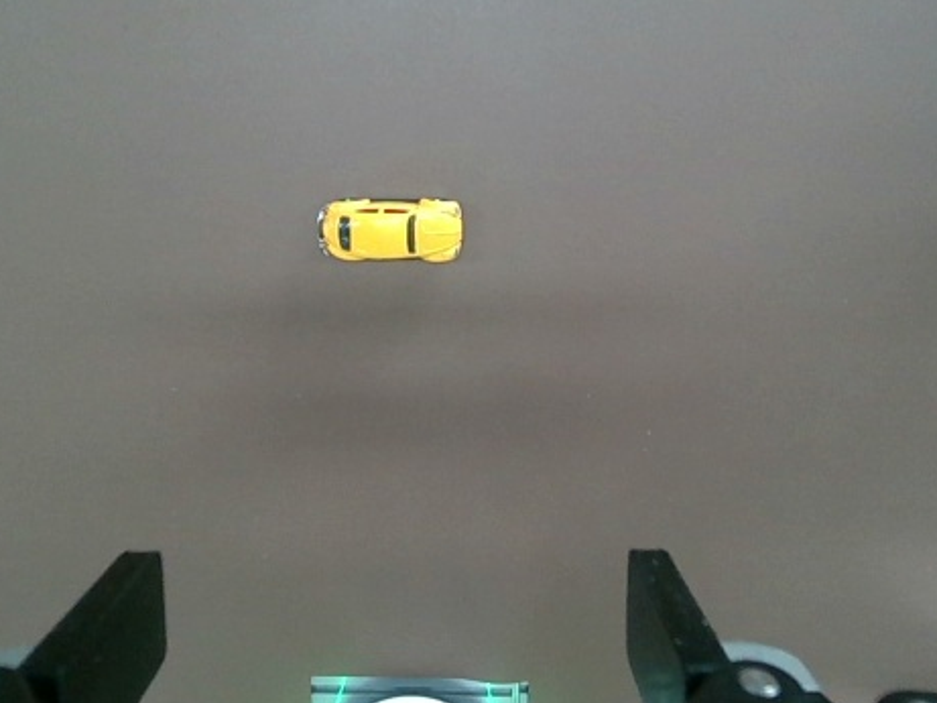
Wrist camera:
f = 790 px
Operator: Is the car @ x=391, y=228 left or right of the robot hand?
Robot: From the hand's current position, the car @ x=391, y=228 is to the left.
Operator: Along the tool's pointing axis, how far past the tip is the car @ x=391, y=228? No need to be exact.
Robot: Projected onto the approach axis, the distance from the fingertips to the car @ x=391, y=228 comes to 42 centimeters.
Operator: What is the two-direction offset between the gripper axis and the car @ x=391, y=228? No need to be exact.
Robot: The alignment correction needed for the car @ x=391, y=228 in the gripper's own frame is 3 centimeters left and 5 centimeters up.
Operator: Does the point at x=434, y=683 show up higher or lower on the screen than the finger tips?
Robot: The point at x=434, y=683 is lower in the shot.
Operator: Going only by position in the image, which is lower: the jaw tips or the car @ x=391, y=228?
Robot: In the image, the jaw tips appear lower than the car @ x=391, y=228.
